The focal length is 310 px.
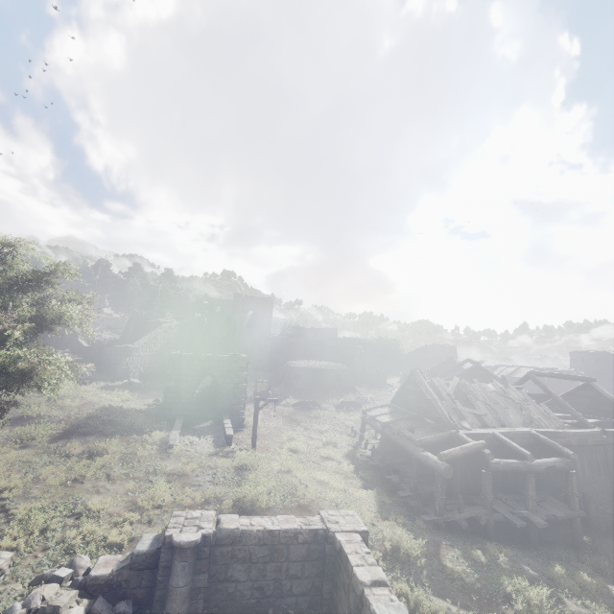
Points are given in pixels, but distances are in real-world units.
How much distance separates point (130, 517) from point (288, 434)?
45.7 ft

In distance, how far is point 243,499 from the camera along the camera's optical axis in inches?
538

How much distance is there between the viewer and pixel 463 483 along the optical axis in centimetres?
1661

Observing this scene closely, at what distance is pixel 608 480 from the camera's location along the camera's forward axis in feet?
58.1

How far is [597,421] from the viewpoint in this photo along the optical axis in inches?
816

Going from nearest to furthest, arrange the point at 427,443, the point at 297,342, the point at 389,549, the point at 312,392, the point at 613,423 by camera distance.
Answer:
the point at 389,549
the point at 427,443
the point at 613,423
the point at 312,392
the point at 297,342

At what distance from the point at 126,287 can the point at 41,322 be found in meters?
73.1

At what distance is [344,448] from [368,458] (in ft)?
7.19

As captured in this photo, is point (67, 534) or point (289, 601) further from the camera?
point (67, 534)

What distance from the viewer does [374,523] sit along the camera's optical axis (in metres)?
13.3

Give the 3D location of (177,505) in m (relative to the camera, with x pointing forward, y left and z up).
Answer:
(12.89, 5.42, -8.32)

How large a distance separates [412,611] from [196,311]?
6792 centimetres

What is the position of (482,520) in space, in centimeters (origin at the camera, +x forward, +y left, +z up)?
(1405, -802, -977)

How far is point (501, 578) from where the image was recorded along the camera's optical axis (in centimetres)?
1099

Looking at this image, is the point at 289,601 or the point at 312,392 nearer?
the point at 289,601

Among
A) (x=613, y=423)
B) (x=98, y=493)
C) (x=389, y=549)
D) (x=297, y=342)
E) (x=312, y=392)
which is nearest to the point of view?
(x=389, y=549)

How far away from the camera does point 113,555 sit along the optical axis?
29.2ft

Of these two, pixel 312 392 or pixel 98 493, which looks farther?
pixel 312 392

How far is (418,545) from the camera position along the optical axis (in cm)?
1203

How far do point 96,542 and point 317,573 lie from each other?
7.39m

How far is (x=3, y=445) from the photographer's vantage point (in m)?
15.5

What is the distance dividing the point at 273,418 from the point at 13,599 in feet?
70.5

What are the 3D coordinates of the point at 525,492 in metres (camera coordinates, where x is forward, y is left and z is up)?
(14.97, -10.64, -9.05)
